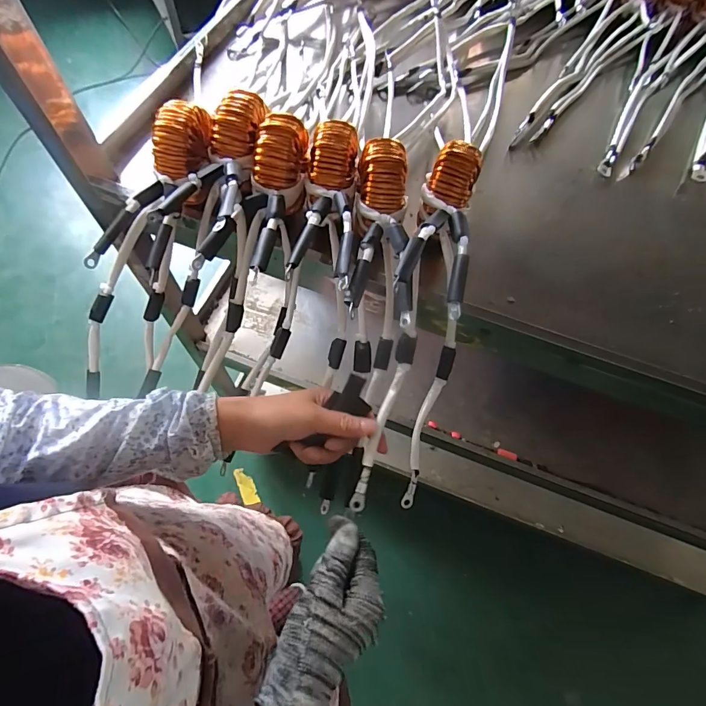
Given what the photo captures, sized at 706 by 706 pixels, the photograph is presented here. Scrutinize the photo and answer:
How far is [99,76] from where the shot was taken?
211.1 cm

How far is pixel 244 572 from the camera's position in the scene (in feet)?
1.345

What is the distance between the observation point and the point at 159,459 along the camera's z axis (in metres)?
0.352

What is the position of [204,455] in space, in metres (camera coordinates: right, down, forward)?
(-0.127, 0.087, 0.352)

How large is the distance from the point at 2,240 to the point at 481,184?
191.9 centimetres

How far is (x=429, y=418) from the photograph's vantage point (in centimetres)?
79.6

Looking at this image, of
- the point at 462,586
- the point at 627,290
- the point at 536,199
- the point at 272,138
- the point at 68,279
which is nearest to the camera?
the point at 272,138

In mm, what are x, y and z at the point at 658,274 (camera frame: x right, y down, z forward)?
(358, -92, 482)

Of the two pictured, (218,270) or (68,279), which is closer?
(218,270)

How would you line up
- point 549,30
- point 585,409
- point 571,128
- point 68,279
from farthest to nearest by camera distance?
point 68,279
point 585,409
point 549,30
point 571,128

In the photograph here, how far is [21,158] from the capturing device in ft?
5.607

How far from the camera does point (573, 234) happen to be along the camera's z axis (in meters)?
0.498

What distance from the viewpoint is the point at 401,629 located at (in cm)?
109.1

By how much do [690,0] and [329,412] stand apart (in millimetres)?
887

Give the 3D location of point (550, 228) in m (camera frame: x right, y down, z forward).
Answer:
(0.241, -0.153, 0.502)

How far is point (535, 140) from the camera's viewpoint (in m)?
0.571

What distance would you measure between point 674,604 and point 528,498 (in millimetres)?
663

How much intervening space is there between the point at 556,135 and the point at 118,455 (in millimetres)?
663

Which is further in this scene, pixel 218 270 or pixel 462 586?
pixel 462 586

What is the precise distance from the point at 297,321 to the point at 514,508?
2.540 feet

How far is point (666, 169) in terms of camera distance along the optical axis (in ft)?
1.842

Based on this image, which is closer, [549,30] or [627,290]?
[627,290]

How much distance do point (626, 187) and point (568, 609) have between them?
1.301 meters
